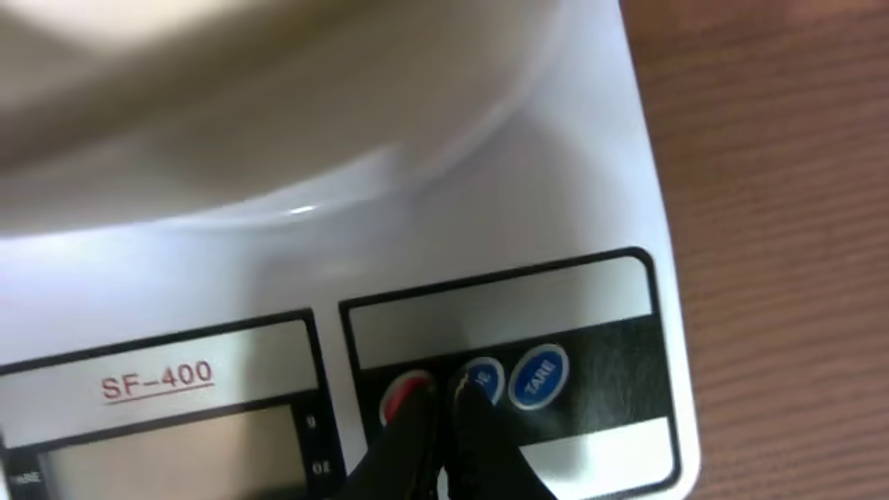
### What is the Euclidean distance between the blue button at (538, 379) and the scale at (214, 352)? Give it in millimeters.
Around 69 millimeters, point to point.

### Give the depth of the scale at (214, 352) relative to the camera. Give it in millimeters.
94 millimeters or so.

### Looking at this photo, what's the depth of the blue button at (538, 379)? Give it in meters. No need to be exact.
About 0.10 meters.

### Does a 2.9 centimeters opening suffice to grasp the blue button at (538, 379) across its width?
Yes

